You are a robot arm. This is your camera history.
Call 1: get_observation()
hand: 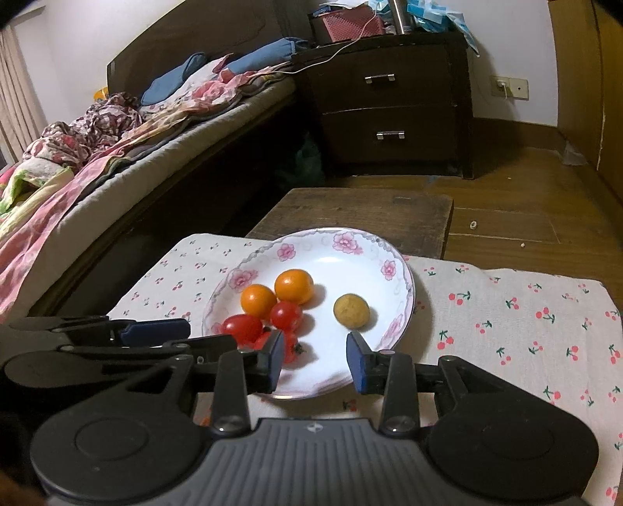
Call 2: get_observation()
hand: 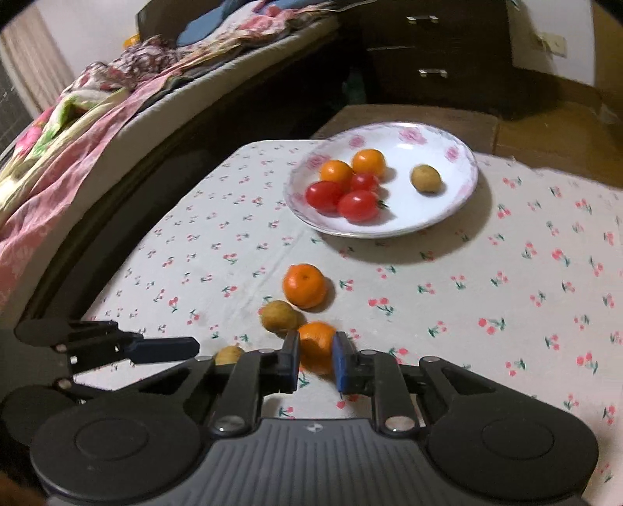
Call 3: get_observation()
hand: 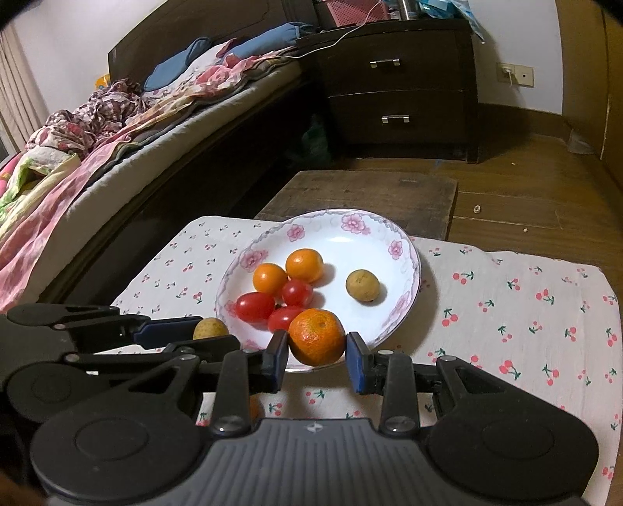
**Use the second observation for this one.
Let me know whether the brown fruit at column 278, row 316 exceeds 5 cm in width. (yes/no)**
no

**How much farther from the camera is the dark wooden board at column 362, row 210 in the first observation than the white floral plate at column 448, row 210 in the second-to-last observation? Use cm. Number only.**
20.4

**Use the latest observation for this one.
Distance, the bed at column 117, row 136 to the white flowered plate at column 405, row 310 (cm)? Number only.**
61.3

